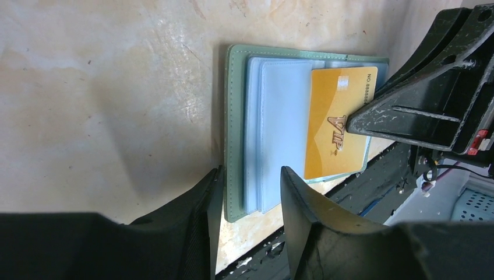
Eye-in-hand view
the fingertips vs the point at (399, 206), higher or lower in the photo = higher
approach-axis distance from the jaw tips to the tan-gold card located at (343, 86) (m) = 0.063
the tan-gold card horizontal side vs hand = right
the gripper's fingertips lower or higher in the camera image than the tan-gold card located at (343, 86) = lower
